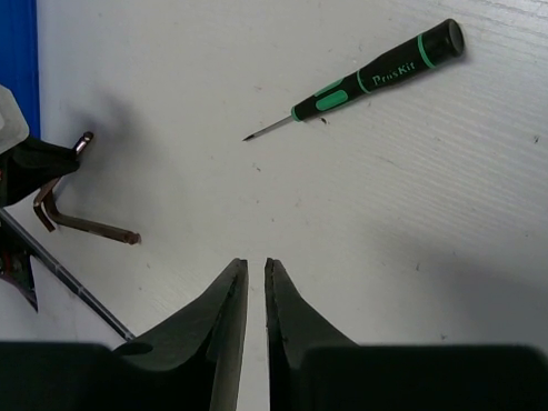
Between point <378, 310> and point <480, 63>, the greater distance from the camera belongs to point <378, 310>.
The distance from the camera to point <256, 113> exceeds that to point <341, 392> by 253mm.
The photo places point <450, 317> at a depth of 232mm.
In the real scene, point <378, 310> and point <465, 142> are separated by 111mm, point to point.
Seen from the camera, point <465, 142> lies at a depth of 208mm.
